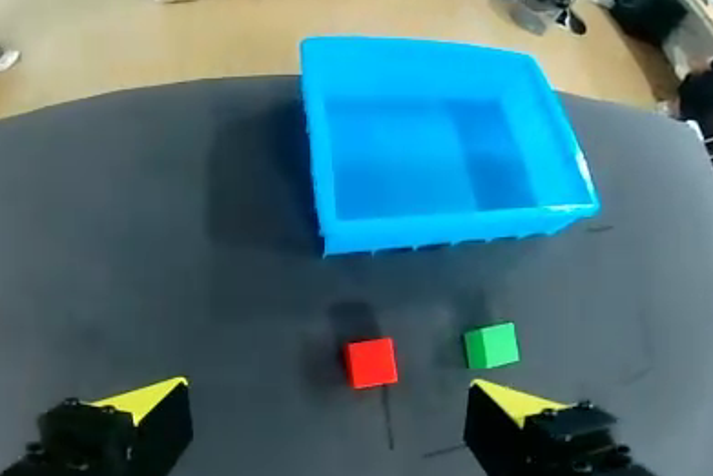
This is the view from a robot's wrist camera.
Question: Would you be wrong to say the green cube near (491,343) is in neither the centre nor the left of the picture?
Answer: no

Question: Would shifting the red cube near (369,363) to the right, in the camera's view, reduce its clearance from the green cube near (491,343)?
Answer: yes

